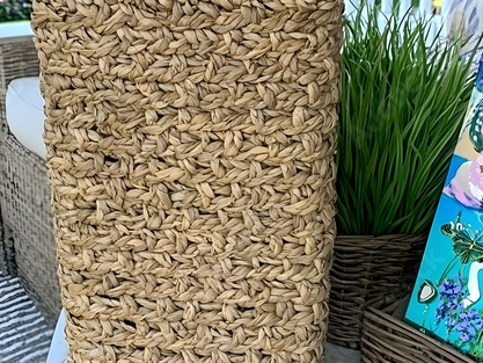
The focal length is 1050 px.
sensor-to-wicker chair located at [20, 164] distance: 7 feet
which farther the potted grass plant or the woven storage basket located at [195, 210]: the potted grass plant
